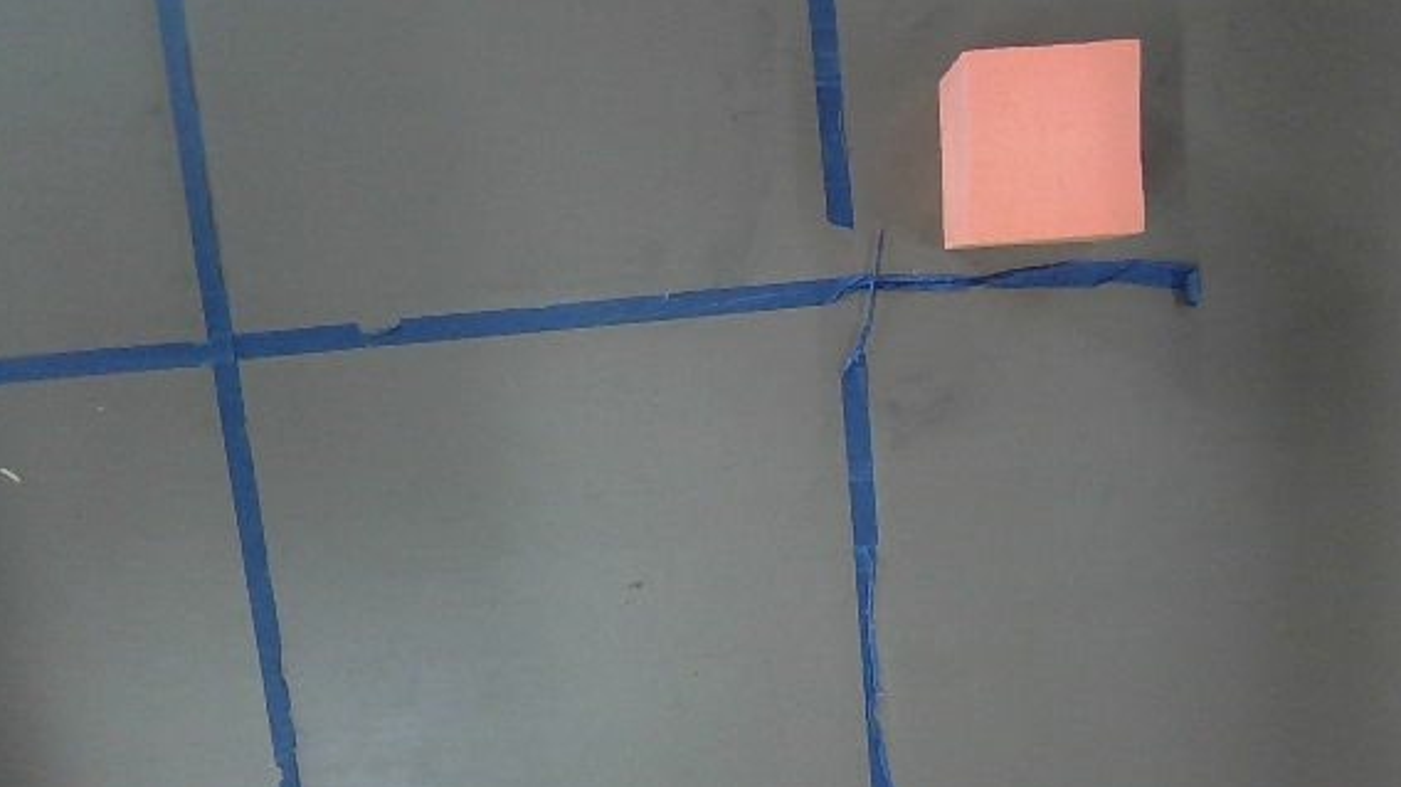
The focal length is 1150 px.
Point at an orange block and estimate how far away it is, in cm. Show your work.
Location: (1042, 168)
Edge pixels: (1036, 47), (1048, 239)
Span in pixels = sqrt((1048 - 1036)^2 + (239 - 47)^2) = 192 px
Actual span: about 6.2 cm
Depth = focal length * actual span / span in pixels = 1150 * 6.2 / 192 = 37.1 cm
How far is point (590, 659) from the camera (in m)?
0.467
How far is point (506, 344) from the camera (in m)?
0.447
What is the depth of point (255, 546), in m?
0.460
